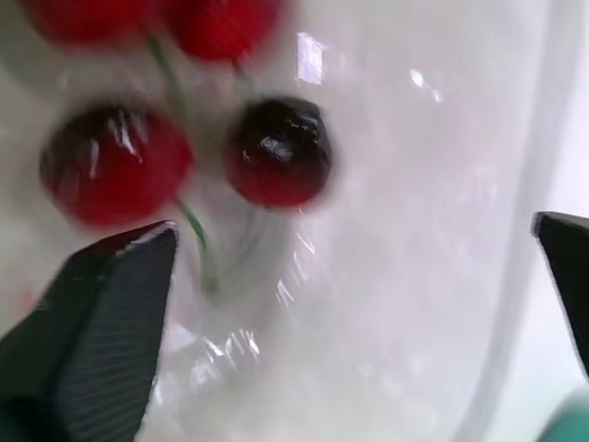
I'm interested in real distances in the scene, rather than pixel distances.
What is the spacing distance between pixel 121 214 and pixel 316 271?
3.41 inches

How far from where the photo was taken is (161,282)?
3.63 inches

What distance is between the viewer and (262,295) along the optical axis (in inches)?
6.69

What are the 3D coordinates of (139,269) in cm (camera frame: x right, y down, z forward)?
(-2.5, 0.8, 8.2)

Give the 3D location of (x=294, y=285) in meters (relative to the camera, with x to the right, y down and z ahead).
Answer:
(0.000, 0.022, 0.175)

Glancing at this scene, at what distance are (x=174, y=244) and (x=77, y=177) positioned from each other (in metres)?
0.027

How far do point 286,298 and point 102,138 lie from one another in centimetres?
9.1

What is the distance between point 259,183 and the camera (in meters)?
0.136

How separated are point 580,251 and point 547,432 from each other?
0.320 metres

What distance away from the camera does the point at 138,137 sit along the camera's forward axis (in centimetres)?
10.5

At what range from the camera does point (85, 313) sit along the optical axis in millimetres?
65

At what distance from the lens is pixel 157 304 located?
89 millimetres

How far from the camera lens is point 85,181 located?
105mm

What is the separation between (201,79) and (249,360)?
9.5 centimetres

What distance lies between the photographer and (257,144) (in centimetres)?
13.1

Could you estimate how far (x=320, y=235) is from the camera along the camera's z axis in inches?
6.90

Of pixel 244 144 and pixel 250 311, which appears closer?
pixel 244 144

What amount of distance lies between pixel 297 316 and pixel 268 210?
0.042 metres

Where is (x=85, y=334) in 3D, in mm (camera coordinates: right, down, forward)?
(-26, 14, 64)
